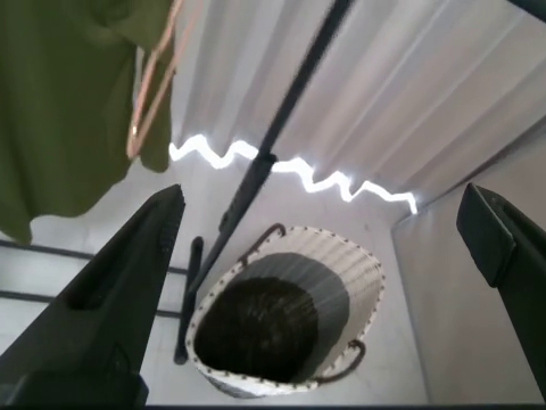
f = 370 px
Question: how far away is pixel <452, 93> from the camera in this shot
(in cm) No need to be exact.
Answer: 120 cm

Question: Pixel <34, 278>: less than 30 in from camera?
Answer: no

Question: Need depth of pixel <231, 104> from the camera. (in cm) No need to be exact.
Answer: 127 cm

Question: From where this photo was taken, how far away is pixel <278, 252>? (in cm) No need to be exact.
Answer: 100 cm

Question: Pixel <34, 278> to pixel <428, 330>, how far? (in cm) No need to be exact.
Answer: 134 cm

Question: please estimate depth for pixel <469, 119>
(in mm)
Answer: 1288 mm

